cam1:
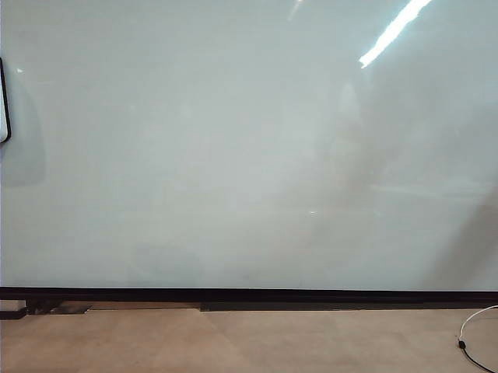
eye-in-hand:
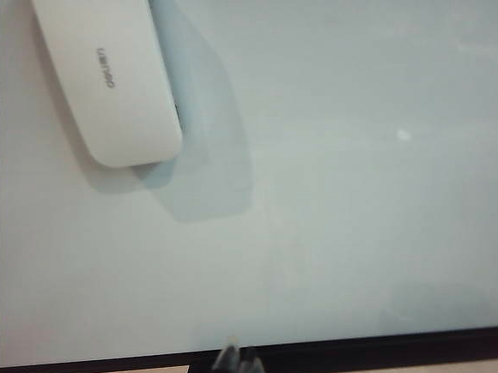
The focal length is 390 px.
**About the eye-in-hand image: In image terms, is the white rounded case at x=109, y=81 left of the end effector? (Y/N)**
Y.

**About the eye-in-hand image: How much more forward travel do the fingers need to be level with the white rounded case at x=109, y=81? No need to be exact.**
17cm.

